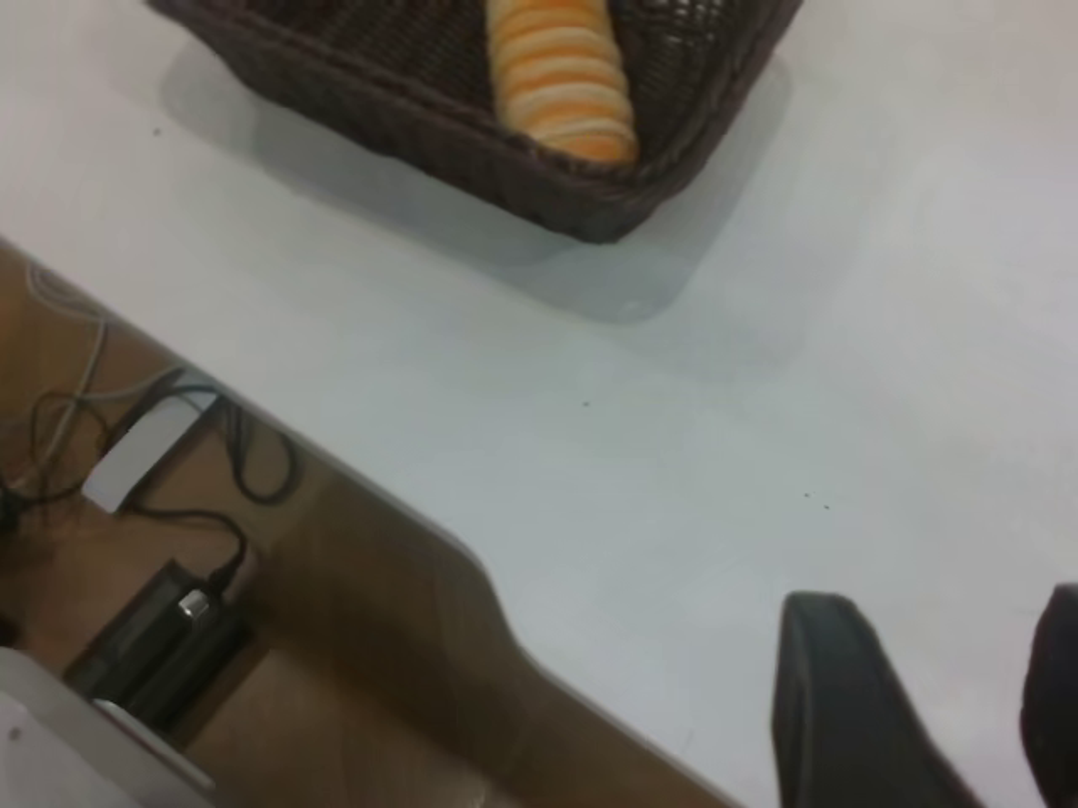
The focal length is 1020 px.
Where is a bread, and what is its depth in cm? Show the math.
Location: (556, 58)
Opposite edges: (494, 87), (624, 75)
Size in the image = sqrt((624 - 494)**2 + (87 - 75)**2) = 131 px
Real size ~ 6.2 cm
Depth = focal length * real size / size in the image = 1020 * 6.2 / 131 = 48.3 cm
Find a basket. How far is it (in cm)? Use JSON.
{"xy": [376, 93], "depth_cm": 42.4}
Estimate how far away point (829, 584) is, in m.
0.432
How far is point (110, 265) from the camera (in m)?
0.500
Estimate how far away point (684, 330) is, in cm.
48.4
